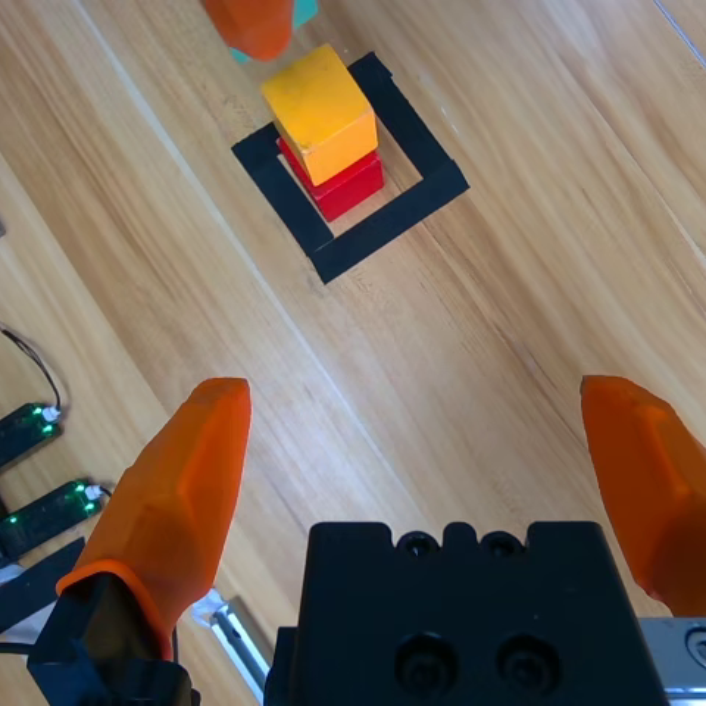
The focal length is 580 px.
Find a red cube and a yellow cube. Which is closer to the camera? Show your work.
Red cube: pixel (356, 183), depth ≈ 31.0 cm
Yellow cube: pixel (324, 113), depth ≈ 26.1 cm
Compare the depths: 26.1 < 31.0
Answer: yellow cube
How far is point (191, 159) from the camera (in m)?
0.345
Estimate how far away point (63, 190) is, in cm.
34.7
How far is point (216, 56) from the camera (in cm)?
34.8
